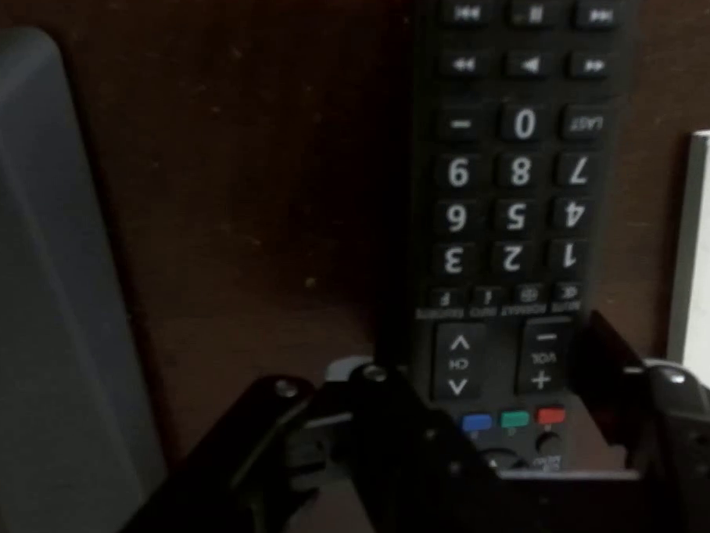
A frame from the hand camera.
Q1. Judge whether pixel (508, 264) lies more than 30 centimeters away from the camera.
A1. No

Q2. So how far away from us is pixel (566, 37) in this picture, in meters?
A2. 0.122 meters

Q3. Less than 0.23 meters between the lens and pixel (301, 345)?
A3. Yes

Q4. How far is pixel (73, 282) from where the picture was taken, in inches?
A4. 5.6 inches

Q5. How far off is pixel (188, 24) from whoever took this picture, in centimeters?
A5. 14.4 centimeters

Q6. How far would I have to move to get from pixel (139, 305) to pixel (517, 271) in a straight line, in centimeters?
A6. 10.5 centimeters

